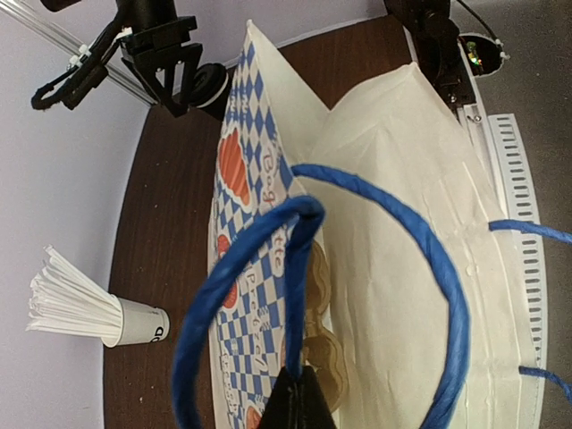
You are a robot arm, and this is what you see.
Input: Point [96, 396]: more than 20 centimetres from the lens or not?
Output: yes
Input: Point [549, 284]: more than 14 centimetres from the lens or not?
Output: yes
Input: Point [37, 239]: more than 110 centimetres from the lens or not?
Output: no
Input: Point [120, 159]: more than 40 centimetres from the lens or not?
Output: yes
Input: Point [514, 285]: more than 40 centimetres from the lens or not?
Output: no
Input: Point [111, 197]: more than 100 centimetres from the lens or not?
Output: no
